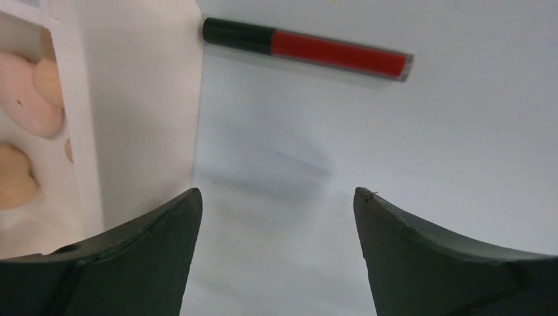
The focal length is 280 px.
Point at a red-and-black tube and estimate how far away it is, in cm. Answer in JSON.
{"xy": [260, 39], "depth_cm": 14.0}
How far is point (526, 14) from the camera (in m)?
0.113
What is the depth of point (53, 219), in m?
0.270
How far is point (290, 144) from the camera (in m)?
0.171
